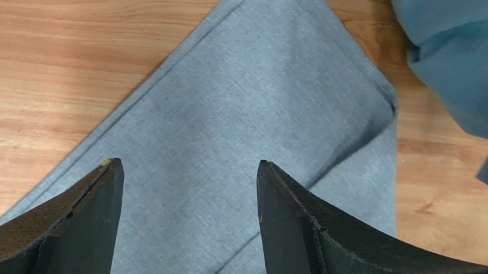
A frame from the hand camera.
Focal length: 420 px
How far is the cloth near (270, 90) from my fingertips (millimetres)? 235 millimetres.
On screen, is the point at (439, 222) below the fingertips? Yes.
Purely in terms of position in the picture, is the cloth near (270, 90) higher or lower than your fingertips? Higher.
